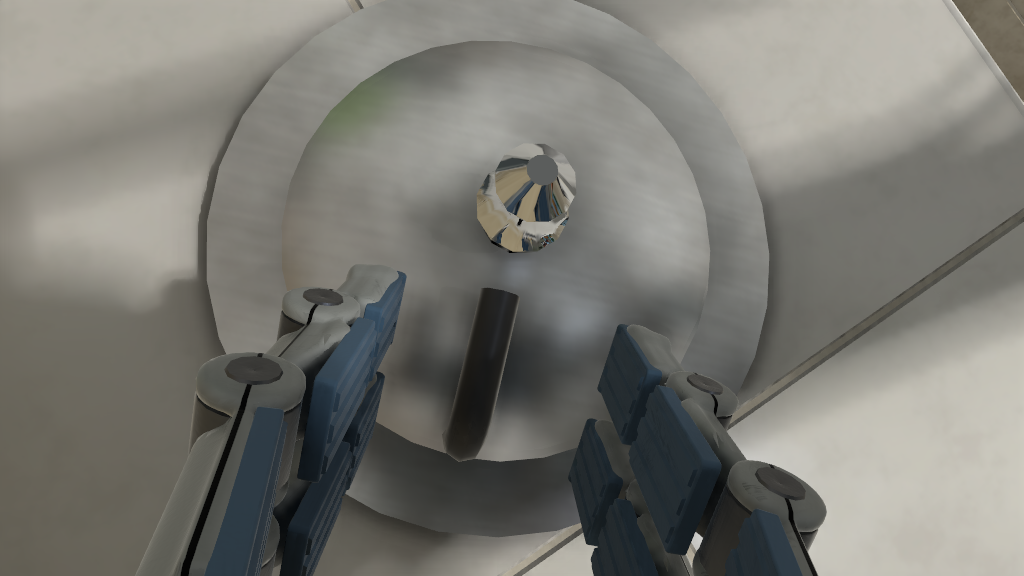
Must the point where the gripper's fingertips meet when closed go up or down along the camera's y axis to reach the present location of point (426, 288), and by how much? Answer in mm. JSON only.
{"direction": "up", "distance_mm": 30}

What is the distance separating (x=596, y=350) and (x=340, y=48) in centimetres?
14.0

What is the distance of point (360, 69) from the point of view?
0.732ft

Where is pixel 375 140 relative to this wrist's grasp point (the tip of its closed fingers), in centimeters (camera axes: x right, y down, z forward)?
(-4.2, -8.0, 6.7)

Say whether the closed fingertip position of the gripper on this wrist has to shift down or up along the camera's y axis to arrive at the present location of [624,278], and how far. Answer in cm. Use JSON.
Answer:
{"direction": "up", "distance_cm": 3.3}

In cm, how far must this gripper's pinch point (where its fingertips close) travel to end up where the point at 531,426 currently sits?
6.4

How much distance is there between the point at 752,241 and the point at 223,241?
0.616 ft

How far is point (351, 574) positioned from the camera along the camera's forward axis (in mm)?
207

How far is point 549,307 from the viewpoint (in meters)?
0.208

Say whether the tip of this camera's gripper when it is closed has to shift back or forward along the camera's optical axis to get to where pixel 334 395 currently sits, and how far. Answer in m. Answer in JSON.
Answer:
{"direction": "back", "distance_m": 0.049}

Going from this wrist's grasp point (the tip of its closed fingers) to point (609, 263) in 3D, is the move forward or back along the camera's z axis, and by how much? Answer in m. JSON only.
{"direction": "forward", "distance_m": 0.069}

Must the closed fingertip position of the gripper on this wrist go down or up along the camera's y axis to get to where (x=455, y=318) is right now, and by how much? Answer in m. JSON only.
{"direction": "up", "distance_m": 0.020}

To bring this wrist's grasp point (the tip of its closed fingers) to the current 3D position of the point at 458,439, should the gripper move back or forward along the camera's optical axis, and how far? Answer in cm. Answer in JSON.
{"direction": "forward", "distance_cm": 3.2}

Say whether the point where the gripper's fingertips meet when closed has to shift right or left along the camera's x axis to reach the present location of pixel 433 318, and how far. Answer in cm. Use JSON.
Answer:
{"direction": "left", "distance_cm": 2.1}

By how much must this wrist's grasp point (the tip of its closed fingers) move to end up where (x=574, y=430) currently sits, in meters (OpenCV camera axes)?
(0.026, 0.018, 0.064)

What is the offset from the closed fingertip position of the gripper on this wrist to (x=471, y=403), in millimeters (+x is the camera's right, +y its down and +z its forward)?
(-7, 2, 30)

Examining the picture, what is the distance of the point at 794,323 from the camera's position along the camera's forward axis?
24.6 centimetres

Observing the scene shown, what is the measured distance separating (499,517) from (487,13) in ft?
0.593

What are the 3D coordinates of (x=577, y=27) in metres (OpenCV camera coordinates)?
(0.025, -0.100, 0.239)

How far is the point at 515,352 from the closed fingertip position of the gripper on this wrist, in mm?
60
